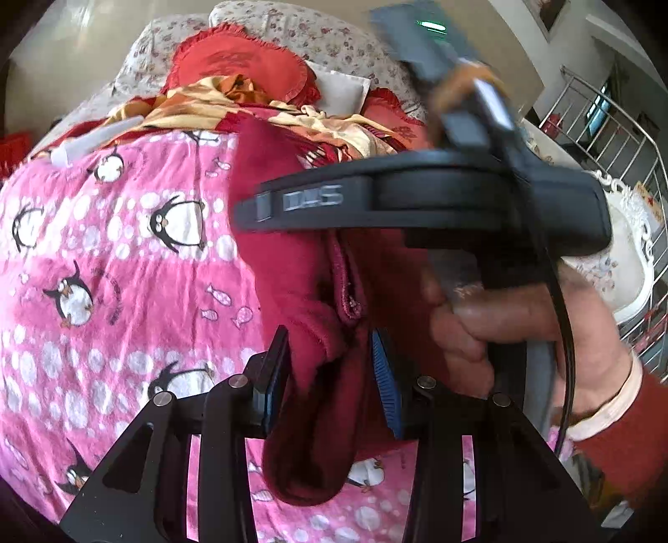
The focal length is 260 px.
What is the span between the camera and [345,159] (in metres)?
0.325

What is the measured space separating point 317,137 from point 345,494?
41.4 cm

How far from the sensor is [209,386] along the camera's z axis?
15.0cm

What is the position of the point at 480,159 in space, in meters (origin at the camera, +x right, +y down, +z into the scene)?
(0.036, -0.028, 0.050)

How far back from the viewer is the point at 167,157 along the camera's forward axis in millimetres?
200

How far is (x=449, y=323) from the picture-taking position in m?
0.098

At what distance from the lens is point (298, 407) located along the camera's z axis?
0.297ft

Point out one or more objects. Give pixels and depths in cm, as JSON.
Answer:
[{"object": "pink penguin blanket", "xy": [125, 259], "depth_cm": 15.7}]

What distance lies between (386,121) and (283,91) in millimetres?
436

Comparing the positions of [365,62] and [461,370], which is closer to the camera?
[461,370]

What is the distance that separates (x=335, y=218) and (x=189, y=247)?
0.564ft

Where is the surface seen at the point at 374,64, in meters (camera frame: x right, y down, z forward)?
(0.158, -0.756, 0.693)

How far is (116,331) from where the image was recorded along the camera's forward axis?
0.421 ft

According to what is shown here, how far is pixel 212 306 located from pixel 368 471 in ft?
0.580

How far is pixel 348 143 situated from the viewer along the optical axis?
333 millimetres

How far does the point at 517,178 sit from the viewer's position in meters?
0.052

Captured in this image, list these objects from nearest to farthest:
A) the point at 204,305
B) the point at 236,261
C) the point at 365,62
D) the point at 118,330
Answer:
1. the point at 118,330
2. the point at 204,305
3. the point at 236,261
4. the point at 365,62

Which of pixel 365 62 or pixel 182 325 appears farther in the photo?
pixel 365 62
